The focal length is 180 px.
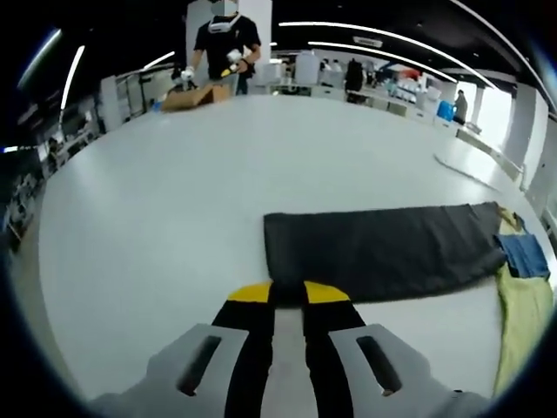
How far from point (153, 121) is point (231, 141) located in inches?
28.09

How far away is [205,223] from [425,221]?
24.9cm

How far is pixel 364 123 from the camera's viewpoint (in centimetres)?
51.8

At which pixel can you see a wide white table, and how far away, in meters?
[157,226], 0.172 meters

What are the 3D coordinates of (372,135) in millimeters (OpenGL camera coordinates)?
(225, 182, -420)

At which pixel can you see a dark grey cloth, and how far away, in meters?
(383, 252), 0.149 meters

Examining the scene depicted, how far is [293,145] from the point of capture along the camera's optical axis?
0.335 meters

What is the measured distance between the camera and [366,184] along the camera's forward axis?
0.785 ft

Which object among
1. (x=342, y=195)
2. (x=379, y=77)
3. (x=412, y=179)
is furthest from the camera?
(x=379, y=77)

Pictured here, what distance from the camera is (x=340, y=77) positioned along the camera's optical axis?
1.703 m

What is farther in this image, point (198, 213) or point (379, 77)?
point (379, 77)

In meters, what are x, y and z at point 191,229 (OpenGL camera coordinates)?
(-0.099, -0.025, -0.172)

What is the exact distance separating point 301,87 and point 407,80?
14.061 feet

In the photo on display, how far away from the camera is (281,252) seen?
0.492ft

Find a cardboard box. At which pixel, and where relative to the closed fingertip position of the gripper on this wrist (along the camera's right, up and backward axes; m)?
(193,96), offset (-0.439, 0.569, -0.563)

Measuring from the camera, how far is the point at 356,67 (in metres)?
1.551

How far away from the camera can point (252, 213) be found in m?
0.192

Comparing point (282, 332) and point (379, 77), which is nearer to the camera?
point (282, 332)

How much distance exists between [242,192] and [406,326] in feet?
0.723

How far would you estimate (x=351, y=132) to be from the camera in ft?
1.372

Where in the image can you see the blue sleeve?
(524, 254)
